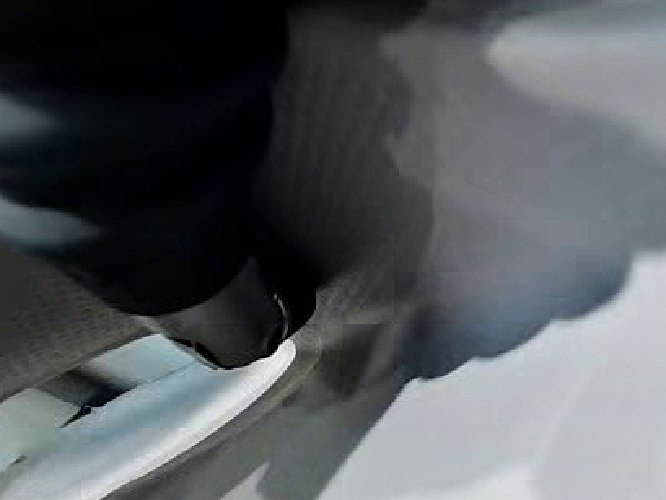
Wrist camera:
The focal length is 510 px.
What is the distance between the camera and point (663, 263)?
0.071 metres

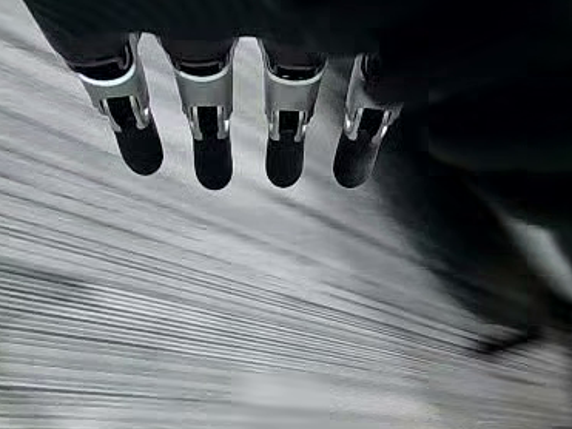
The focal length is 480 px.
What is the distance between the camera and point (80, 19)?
0.077 metres

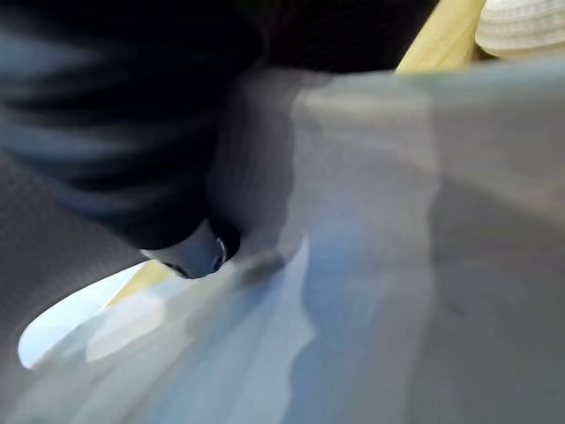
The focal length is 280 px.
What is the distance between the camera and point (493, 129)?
0.088 metres

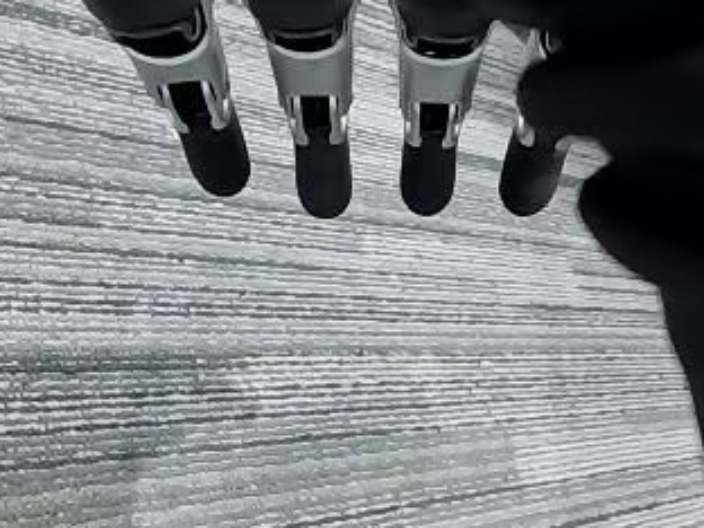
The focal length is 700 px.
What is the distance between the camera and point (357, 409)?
0.393 metres

